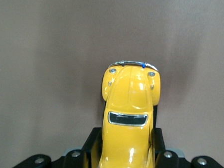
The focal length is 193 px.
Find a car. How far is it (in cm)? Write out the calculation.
Pixel: (128, 122)
Endpoints: (103, 123), (154, 125)
Size in pixels = √((154 − 103)² + (125 − 123)²) = 51 px
Actual size ≈ 3.7 cm
Depth = focal length × actual size ÷ size in pixels = 193 × 3.7 ÷ 51 = 14.0 cm
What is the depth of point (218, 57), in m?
0.169
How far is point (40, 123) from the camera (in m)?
0.176
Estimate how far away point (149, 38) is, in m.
0.167
